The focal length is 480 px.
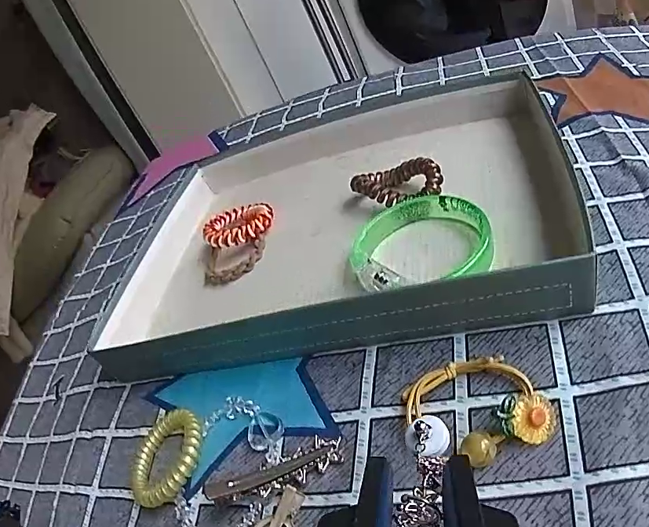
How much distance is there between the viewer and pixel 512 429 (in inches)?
6.24

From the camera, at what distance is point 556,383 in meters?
0.174

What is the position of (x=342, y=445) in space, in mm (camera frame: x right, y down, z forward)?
(6, 78, 197)

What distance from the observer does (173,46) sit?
101.4 cm

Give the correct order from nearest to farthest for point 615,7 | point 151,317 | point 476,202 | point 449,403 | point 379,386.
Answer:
point 449,403 → point 379,386 → point 476,202 → point 151,317 → point 615,7

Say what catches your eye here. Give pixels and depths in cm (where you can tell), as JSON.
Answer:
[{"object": "tan braided tie", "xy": [236, 269]}, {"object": "white round bead", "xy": [428, 436], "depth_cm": 17.9}, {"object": "flat bronze-toned hair clip", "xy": [262, 479], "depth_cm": 18.7}, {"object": "sunflower charm", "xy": [534, 419], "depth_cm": 15.9}, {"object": "small silvery charm pendant", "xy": [419, 510]}]

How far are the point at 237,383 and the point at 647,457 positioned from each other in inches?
7.92

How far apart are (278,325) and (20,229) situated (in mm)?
1128

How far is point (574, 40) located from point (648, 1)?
588 mm

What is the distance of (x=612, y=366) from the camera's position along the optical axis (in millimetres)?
167

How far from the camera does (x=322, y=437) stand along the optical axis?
20.4 cm

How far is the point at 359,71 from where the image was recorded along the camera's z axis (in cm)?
130.0

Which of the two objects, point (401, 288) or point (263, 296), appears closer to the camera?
point (401, 288)

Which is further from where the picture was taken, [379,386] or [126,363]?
[126,363]

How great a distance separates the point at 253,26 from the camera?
4.146 ft

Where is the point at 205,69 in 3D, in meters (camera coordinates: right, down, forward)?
(-0.291, -0.460, 1.053)

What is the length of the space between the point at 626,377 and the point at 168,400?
0.242 meters

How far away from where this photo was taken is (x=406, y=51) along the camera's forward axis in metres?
1.237
